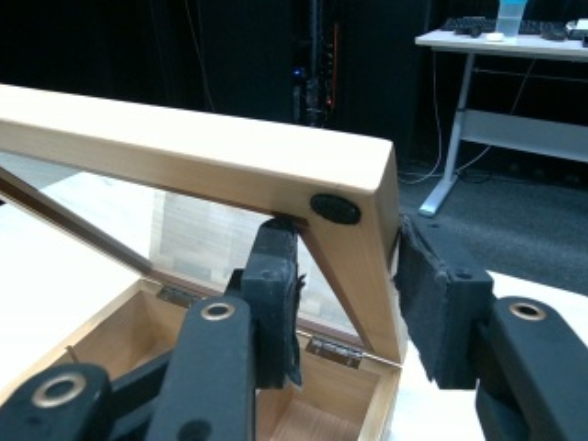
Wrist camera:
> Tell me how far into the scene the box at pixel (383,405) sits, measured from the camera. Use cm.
Roughly 23 cm
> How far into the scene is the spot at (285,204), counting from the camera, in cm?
Roughly 9 cm
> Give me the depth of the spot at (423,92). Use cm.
Roughly 200 cm
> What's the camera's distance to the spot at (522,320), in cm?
Roughly 6 cm
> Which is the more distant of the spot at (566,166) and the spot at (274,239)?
The spot at (566,166)
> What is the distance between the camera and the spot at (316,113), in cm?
Roughly 216 cm
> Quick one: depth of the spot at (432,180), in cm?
Roughly 204 cm
